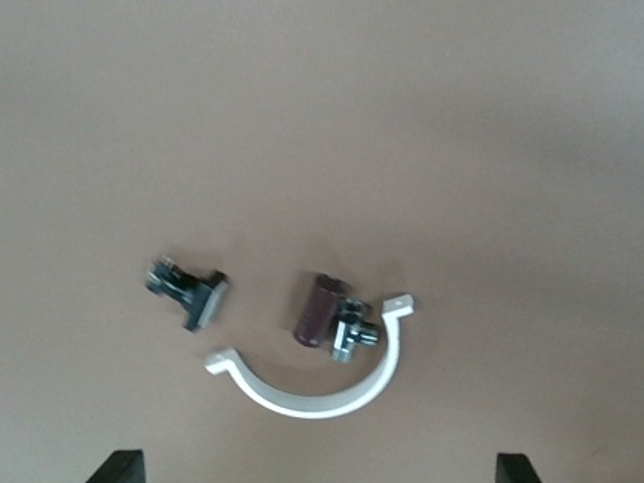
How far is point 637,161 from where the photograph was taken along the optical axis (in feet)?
1.56

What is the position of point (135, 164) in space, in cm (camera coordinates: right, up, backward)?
(-15.4, 6.3, -50.5)

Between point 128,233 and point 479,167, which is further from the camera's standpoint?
point 128,233

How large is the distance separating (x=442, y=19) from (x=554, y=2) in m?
0.08

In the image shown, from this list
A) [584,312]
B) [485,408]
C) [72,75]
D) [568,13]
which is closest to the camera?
[568,13]

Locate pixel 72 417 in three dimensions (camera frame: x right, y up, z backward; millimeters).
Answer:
(-251, -179, -609)

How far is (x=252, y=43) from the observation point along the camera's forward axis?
1.520 feet

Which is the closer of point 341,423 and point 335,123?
point 335,123

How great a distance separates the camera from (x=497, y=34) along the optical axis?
0.45 meters

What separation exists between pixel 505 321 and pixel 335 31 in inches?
11.54

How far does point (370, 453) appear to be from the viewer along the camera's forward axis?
1.977 feet

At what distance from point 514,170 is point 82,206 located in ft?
1.21

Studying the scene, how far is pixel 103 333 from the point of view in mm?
569

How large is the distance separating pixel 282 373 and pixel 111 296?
6.85 inches

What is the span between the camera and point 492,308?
1.748ft

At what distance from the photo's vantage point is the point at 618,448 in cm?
58.2

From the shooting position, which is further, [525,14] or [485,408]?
[485,408]

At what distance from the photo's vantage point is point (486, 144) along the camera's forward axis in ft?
1.57

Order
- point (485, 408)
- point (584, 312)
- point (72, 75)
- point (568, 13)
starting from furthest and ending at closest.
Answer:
1. point (485, 408)
2. point (584, 312)
3. point (72, 75)
4. point (568, 13)

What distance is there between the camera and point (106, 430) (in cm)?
61.2

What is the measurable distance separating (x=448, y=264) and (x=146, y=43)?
1.000ft

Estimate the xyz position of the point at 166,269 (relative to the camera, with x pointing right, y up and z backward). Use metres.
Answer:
(-0.136, -0.025, -0.532)

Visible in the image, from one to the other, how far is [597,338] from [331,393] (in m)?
0.26
